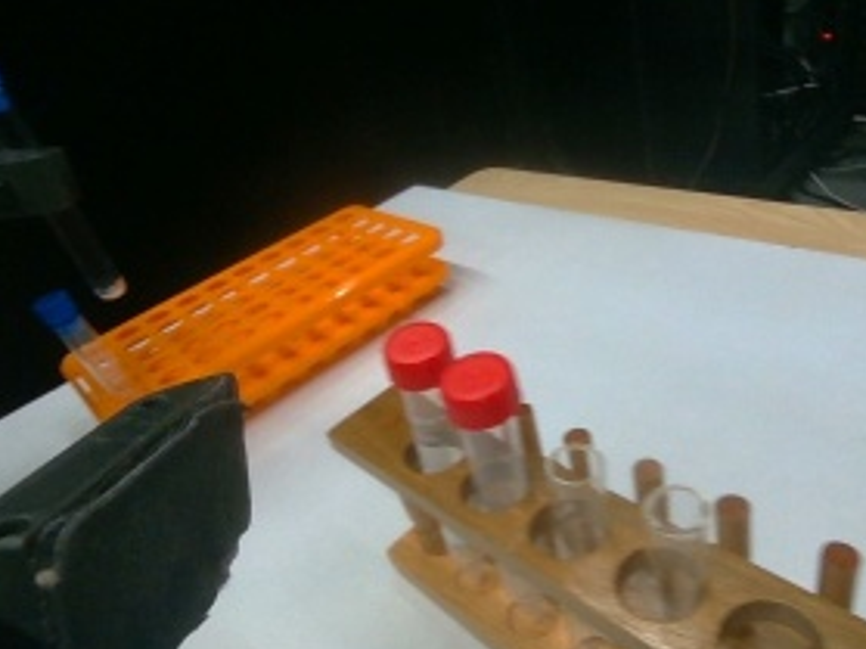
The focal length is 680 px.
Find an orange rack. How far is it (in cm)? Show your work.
Location: (271, 318)
Endpoints: (98, 413), (438, 233)
Apparent size = √((438 − 98)² + (413 − 233)²) = 385 px
Actual size ≈ 23.5 cm
Depth = focal length × actual size ÷ apparent size = 680 × 23.5 ÷ 385 = 41.5 cm
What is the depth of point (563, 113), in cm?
164.2
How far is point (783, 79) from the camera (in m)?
1.722
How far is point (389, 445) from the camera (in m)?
0.235
